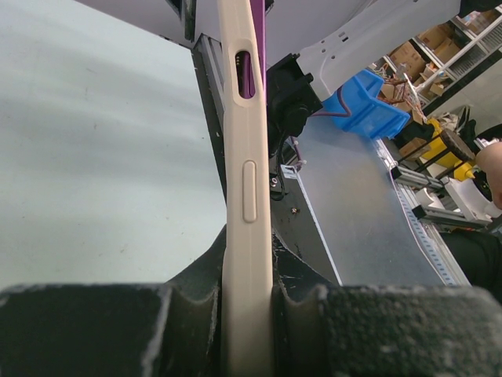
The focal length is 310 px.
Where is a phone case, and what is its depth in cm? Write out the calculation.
Pixel: (248, 196)
Edges: (227, 187), (268, 187)
Size in the image = 268 − 227 = 41 px
True size ≈ 1.1 cm
Distance from the camera = focal length × true size ÷ size in the image = 310 × 1.1 ÷ 41 = 8.3 cm
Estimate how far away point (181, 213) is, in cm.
36.1
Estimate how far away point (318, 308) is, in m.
0.033
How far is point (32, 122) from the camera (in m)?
0.319
